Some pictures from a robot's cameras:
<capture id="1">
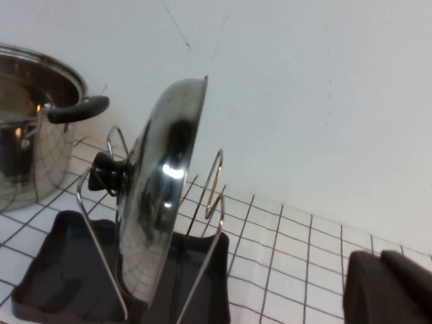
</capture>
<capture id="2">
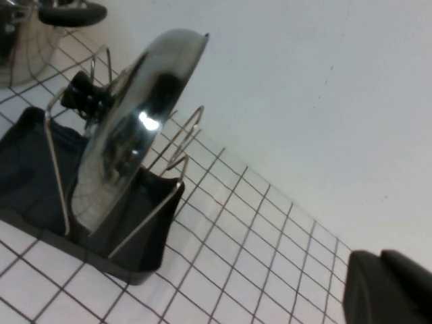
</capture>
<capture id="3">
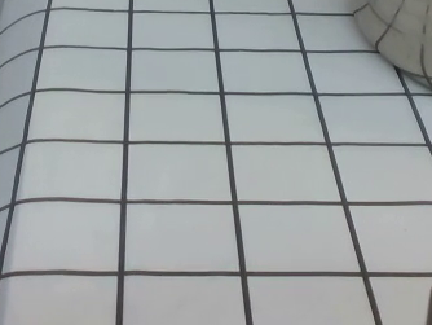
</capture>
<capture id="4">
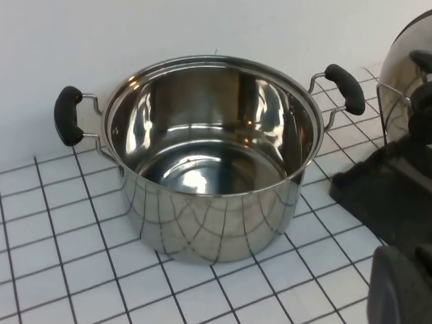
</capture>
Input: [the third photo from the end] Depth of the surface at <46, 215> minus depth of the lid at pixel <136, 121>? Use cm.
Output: The surface at <46, 215> sits 12.5 cm further back.
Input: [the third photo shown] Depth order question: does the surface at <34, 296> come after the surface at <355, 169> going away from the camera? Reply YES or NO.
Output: NO.
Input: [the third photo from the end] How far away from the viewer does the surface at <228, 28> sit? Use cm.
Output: The depth is 56.3 cm.
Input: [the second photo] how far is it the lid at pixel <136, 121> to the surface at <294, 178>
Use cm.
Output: Close to 40.0 cm.
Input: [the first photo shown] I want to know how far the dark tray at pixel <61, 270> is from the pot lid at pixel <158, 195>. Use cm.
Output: My estimate is 20.6 cm.
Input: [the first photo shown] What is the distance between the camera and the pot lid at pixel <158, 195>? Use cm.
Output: Depth: 30.5 cm.
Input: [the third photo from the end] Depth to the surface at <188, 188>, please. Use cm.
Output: The surface at <188, 188> sits about 56.9 cm away.
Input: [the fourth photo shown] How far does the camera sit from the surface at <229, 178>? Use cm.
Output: Looks like 63.4 cm.
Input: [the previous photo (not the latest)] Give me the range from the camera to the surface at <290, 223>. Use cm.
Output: Close to 34.6 cm.
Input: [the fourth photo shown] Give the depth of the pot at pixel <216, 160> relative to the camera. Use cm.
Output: 65.3 cm from the camera.
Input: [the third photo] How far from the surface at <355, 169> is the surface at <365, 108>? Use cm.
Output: Best guess: 5.0 cm.
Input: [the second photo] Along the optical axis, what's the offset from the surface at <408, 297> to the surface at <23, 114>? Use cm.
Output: by 39.4 cm
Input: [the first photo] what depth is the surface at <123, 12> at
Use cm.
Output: Maybe 57.4 cm.
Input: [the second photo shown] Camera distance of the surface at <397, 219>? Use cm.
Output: Close to 63.3 cm.
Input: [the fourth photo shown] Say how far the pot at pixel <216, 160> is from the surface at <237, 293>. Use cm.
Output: Straight line: 19.7 cm.
